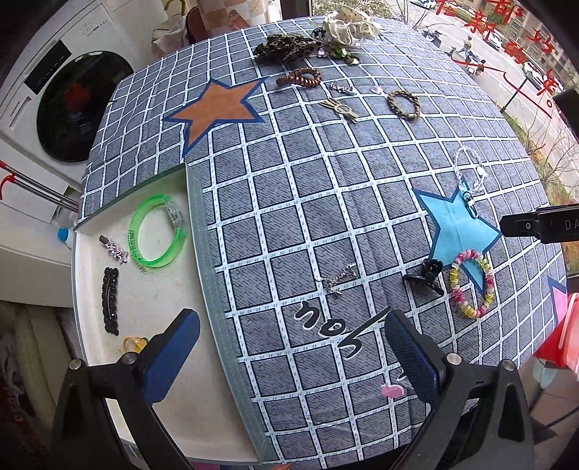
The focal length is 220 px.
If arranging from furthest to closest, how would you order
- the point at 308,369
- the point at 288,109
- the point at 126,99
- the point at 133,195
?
1. the point at 126,99
2. the point at 288,109
3. the point at 133,195
4. the point at 308,369

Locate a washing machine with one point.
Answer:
[68, 101]

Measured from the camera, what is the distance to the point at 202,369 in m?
0.178

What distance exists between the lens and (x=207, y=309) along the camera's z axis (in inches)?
6.19

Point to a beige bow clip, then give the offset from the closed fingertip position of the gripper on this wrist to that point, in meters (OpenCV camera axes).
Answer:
(338, 108), offset (0.057, -0.202, 0.098)

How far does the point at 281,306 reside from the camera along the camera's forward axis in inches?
7.45

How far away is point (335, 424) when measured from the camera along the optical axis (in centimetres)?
15.9

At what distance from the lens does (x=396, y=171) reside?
208 millimetres

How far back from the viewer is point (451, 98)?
230 millimetres

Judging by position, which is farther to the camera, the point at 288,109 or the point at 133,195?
the point at 288,109

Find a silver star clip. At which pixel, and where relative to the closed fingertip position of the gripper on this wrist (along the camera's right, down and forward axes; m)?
(115, 250), offset (-0.210, -0.031, 0.076)

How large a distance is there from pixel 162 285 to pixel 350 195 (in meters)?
0.209

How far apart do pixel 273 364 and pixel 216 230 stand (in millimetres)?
137

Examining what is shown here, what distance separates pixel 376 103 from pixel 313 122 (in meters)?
0.094

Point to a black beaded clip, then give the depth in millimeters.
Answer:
[110,305], 192 millimeters

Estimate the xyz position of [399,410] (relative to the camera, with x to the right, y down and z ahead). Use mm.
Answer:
(106, 161, 156)

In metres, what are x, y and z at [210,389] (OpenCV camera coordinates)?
(-0.078, 0.137, 0.173)

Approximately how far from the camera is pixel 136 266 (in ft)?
0.675

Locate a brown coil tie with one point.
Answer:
(300,77)

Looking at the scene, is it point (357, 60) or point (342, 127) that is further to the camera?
point (357, 60)

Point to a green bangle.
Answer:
(157, 231)

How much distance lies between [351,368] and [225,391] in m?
0.118

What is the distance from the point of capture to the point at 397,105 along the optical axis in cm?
22.9
